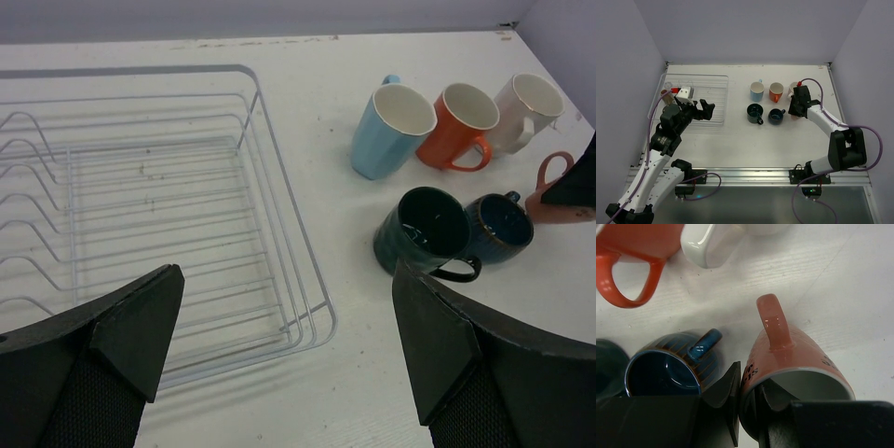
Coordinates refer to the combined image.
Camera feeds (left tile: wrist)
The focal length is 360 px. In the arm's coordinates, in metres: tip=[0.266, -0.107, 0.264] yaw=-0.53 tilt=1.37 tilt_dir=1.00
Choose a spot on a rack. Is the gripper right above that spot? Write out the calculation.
Rack: pixel (140, 215)
Where the gripper would land: (242, 375)
Gap right in the image ≈ -0.130 m
Gap up in the image ≈ 0.166 m
Image right, in the arm's axes = (cos(yaw), sin(yaw)) = (cos(-0.53), sin(-0.53)) = (0.863, -0.506)
Image up, in the arm's axes = (-sin(yaw), cos(yaw)) = (0.506, 0.863)
Move = gap right × image right + gap up × image up = -0.130 × (0.863, -0.506) + 0.166 × (0.506, 0.863) = (-0.028, 0.209) m
Goal = tip + move = (0.266, -0.107) + (-0.028, 0.209) = (0.238, 0.102) m
Length of the move = √((-0.028)² + 0.209²) = 0.211 m
Lined up (within 0.02 m)? 0.211 ≥ 0.02, so no
